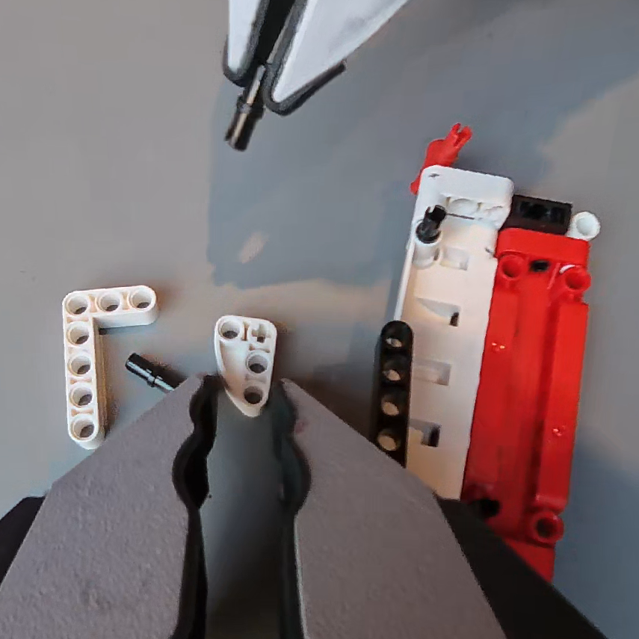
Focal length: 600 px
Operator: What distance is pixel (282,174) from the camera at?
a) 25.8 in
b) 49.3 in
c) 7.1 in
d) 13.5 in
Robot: c
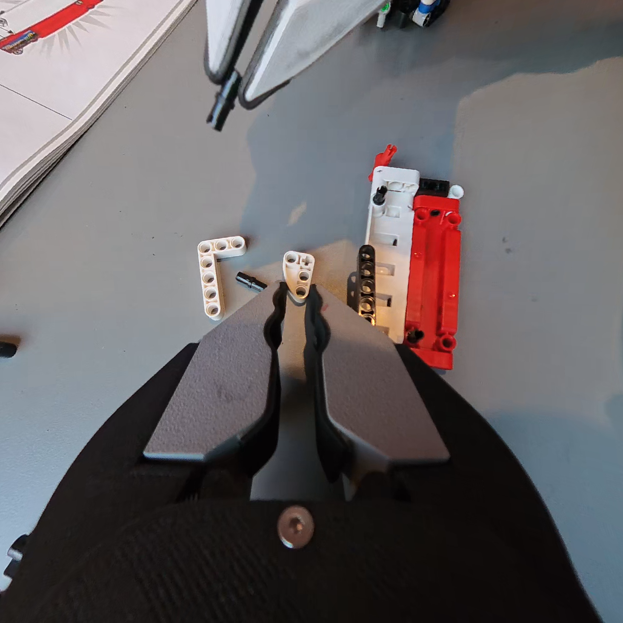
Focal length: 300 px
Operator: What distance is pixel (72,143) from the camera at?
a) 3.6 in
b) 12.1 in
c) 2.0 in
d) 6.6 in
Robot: d
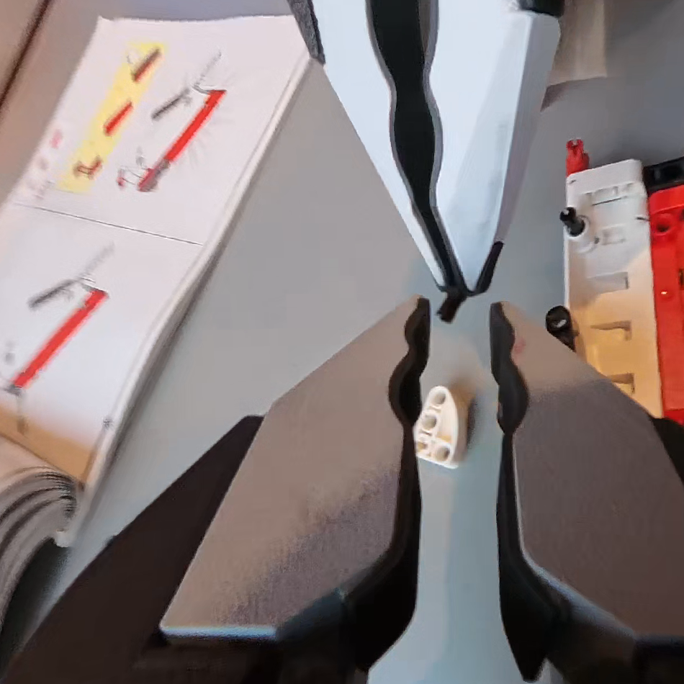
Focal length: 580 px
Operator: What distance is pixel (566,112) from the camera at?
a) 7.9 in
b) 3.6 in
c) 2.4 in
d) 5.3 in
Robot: a
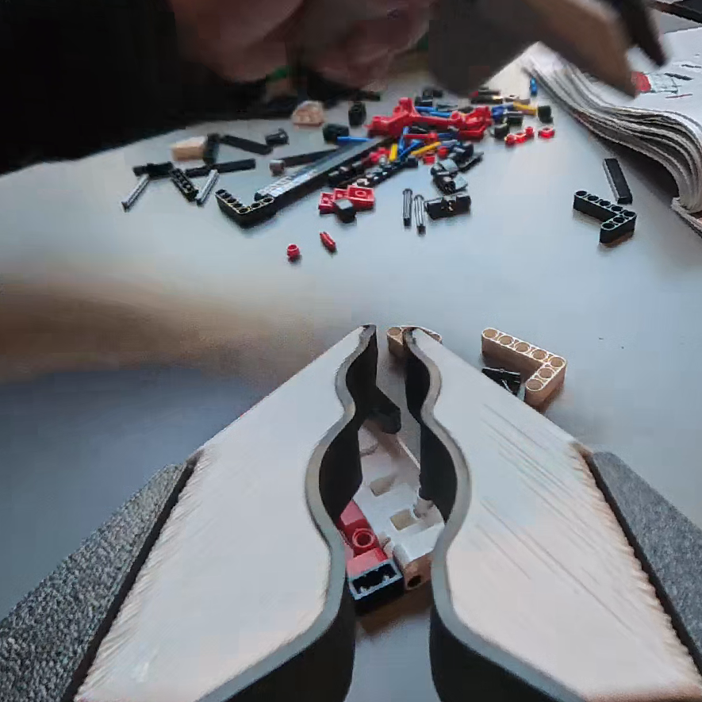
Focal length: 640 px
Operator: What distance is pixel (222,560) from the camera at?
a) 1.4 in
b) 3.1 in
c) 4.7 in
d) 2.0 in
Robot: b
